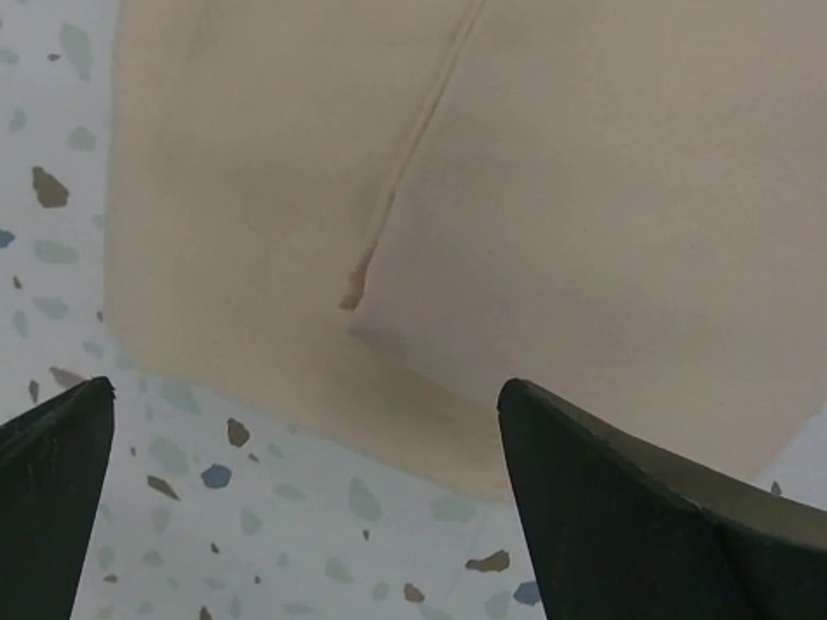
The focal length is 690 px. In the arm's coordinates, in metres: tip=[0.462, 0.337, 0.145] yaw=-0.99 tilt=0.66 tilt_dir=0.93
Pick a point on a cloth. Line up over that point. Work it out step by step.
Cloth: at (620, 223)
Where the gripper would land: (368, 305)
Gap right in the picture ≈ 0.074 m
Gap up in the picture ≈ 0.028 m
Picture right, in the arm's axes = (cos(yaw), sin(yaw)) = (cos(-0.99), sin(-0.99)) = (0.549, -0.836)
Picture up, in the arm's axes = (-sin(yaw), cos(yaw)) = (0.836, 0.549)
Move = gap right × picture right + gap up × picture up = 0.074 × (0.549, -0.836) + 0.028 × (0.836, 0.549) = (0.064, -0.046) m
Target = tip + move = (0.462, 0.337) + (0.064, -0.046) = (0.526, 0.291) m
Distance to move = √(0.064² + (-0.046)²) = 0.079 m
Lined up before the move (within 0.02 m)? 0.079 ≥ 0.02, so no
